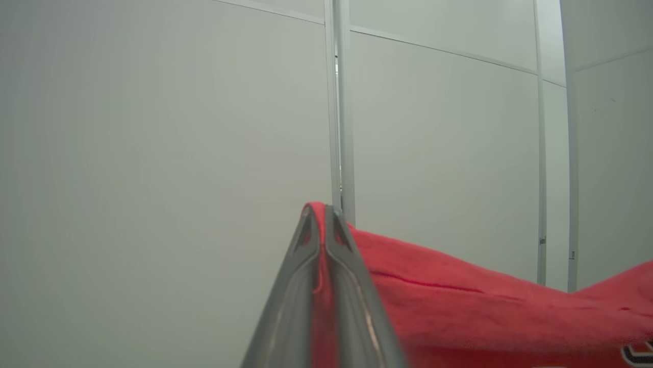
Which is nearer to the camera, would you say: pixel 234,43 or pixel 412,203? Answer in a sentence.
Of pixel 234,43 and pixel 412,203, the camera is closer to pixel 234,43.
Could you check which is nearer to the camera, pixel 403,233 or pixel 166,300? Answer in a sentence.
Of pixel 403,233 and pixel 166,300, nearest the camera position is pixel 166,300.
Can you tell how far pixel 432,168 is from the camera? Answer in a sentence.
The range from the camera to pixel 432,168 is 88.1 cm.
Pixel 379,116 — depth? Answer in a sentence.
From the lens, pixel 379,116 is about 79.4 cm away.
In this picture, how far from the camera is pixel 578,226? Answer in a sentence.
The camera's distance to pixel 578,226 comes out to 100.7 cm.
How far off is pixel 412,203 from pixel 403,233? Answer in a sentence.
distance from pixel 403,233 to pixel 412,203 is roughly 10.9 cm
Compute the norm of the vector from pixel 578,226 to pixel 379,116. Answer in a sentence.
Pixel 578,226 and pixel 379,116 sit about 98.8 cm from each other.
